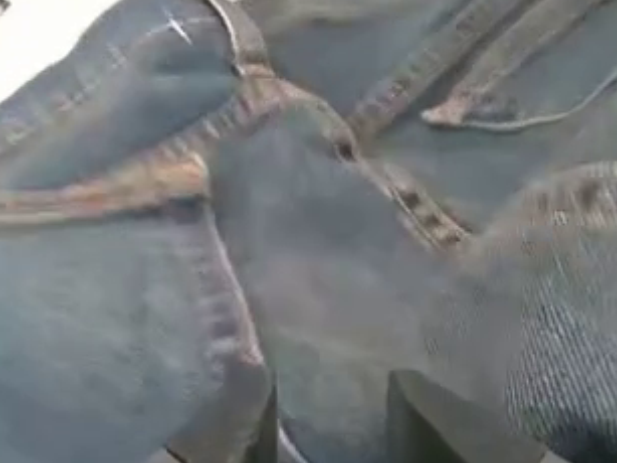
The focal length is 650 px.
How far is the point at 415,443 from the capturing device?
0.287ft

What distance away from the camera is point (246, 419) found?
8.1 cm

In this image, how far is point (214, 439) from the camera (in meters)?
0.075

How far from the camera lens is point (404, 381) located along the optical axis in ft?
0.322
